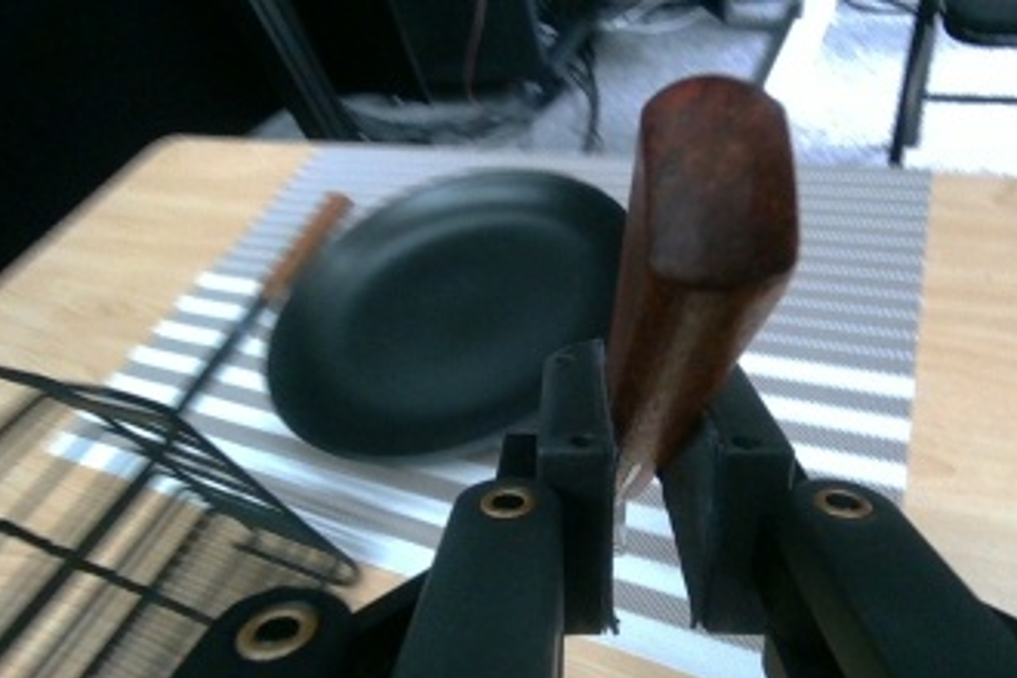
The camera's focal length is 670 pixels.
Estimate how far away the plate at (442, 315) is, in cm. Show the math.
Real span ≈ 20.6 cm
Edges: (315, 442), (579, 178)
Apparent span = √((579 - 315)² + (442 - 178)²) = 373 px
Depth = focal length × real span / apparent span = 670 × 20.6 / 373 = 37.0 cm
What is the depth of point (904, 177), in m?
0.373
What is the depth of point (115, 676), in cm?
29.1
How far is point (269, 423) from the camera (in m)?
0.366
